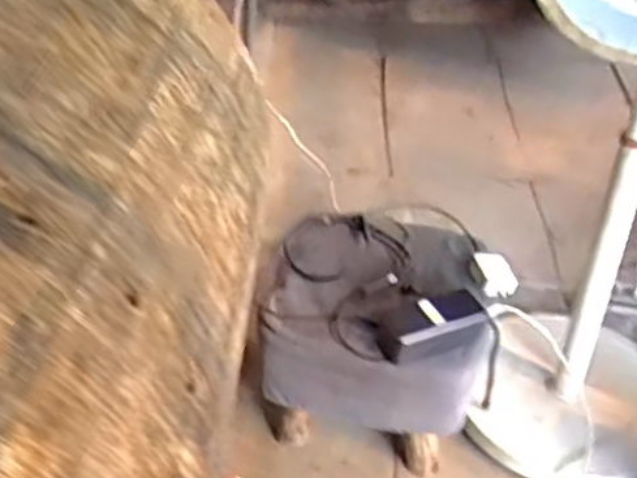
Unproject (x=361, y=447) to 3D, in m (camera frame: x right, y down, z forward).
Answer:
(0.063, 0.304, 1.194)

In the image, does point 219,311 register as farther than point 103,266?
Yes

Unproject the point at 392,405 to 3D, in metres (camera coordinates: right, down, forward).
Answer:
(0.090, 0.203, 1.001)

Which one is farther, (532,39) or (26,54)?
(532,39)

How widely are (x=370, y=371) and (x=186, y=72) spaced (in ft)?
1.392

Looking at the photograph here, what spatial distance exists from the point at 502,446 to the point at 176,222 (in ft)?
2.240

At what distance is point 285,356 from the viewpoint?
1.028m

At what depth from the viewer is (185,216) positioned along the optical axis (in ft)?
2.201

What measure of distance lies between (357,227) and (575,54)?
1.137 m

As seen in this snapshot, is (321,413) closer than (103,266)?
No

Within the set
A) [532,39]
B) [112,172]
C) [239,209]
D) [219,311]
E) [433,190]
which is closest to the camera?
[112,172]

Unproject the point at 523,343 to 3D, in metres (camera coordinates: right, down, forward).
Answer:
(0.312, 0.159, 1.264)

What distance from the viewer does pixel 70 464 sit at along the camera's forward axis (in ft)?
1.454

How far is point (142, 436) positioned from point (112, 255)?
126 mm

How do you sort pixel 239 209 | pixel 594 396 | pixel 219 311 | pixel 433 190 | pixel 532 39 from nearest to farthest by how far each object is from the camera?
pixel 219 311, pixel 239 209, pixel 594 396, pixel 433 190, pixel 532 39

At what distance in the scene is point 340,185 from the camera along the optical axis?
162.2 centimetres

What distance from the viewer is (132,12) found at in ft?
2.517

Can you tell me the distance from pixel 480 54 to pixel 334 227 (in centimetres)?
105.6

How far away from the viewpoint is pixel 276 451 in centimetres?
115.2

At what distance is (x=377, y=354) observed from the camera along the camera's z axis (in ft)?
3.299

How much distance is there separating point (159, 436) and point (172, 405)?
38mm

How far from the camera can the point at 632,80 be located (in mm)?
1684

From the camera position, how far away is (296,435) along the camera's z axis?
117.8 centimetres
